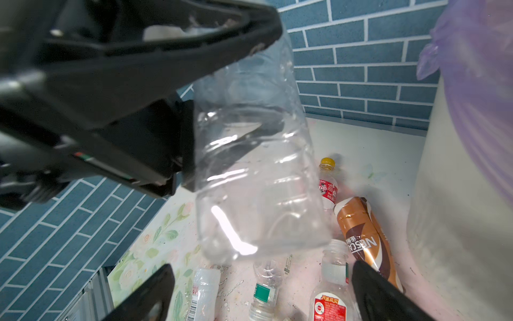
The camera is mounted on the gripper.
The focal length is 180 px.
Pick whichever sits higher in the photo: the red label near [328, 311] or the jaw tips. The jaw tips are higher in the photo.
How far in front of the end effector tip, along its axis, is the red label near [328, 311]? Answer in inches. I'd say 3.0 inches.
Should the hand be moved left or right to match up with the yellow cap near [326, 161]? The answer is right.
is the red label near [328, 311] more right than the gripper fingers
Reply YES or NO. YES
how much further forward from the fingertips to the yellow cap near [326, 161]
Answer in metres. Estimated 0.295 metres.
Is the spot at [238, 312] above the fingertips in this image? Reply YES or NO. NO.
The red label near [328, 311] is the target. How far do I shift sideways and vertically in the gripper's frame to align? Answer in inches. In the tool frame, pointing the fingers straight at the red label near [328, 311] calls for a shift of 3.7 inches to the right and 7.4 inches down.
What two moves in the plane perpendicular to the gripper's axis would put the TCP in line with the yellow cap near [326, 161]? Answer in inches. Go 5.8 inches to the right and 3.0 inches down.
